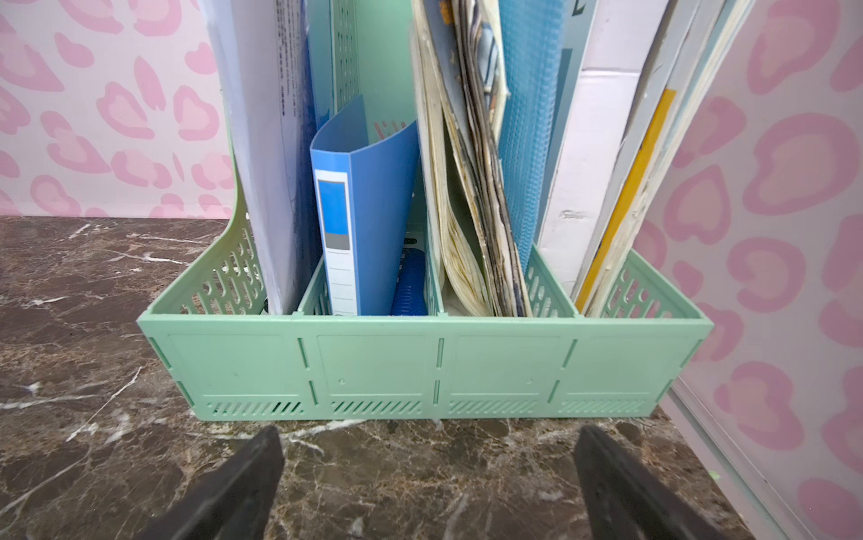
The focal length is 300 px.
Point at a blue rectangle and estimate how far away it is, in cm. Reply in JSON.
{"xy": [334, 199], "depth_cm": 15.0}
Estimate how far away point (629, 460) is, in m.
0.077
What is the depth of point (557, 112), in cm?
19.9
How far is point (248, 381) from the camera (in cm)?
18.8
